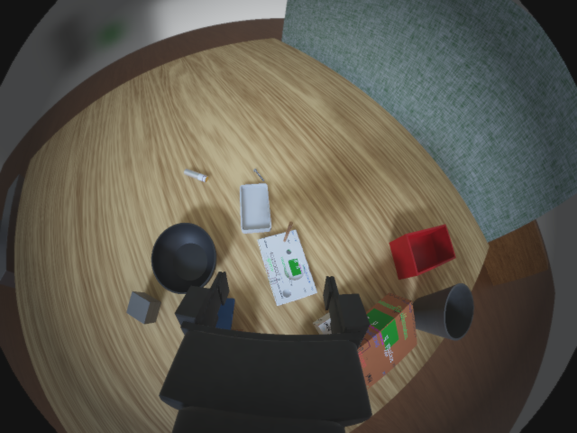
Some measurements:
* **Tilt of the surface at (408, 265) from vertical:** 1 degree
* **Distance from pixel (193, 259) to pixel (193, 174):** 5.3 inches
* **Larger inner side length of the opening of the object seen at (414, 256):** 4.0 inches
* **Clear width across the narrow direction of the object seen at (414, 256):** 2.2 inches
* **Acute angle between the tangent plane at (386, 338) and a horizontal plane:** 23 degrees
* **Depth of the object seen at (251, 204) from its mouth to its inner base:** 0.3 inches
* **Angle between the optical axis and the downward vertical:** 24 degrees
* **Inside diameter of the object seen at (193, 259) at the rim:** 3.4 inches
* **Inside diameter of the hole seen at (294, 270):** 1.1 inches
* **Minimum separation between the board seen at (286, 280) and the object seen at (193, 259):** 2.3 inches
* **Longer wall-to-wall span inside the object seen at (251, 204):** 2.8 inches
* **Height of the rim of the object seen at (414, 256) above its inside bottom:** 1.6 inches
